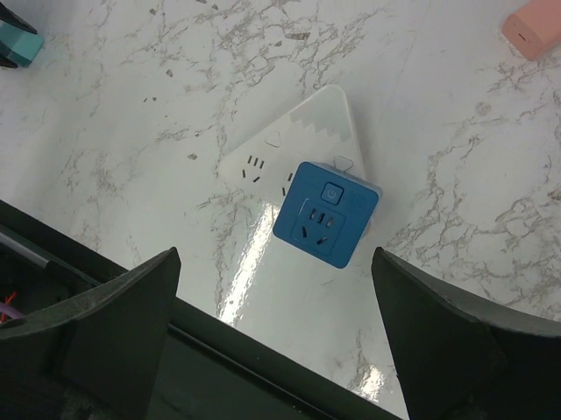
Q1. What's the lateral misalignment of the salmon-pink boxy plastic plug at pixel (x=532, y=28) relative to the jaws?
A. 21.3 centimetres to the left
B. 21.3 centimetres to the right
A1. B

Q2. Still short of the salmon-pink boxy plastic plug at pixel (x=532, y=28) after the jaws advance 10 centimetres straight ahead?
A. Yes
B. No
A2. A

